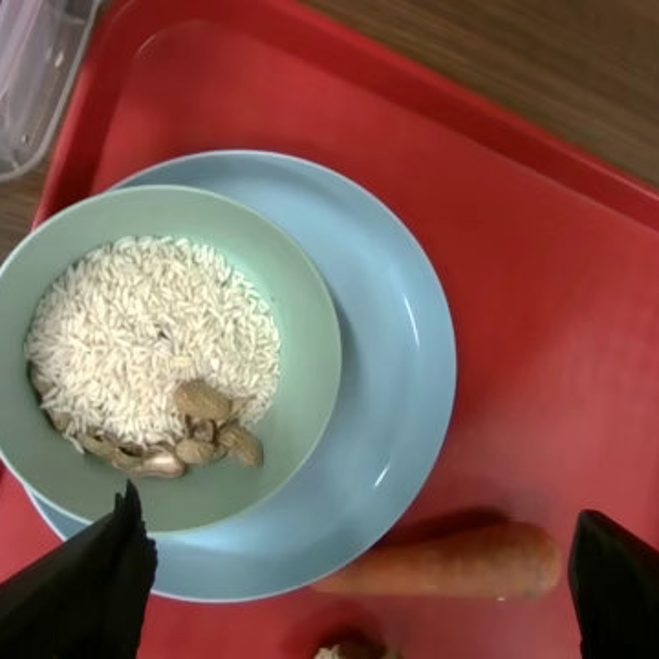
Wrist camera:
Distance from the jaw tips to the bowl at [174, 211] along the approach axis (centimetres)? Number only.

14.1

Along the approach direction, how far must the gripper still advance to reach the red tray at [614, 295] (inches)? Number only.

9.3

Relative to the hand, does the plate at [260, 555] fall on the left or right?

left

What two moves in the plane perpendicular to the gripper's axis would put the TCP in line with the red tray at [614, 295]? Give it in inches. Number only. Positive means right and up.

(+5.6, -2.2)

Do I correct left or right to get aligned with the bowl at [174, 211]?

left

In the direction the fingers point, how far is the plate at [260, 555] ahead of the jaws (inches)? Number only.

4.8

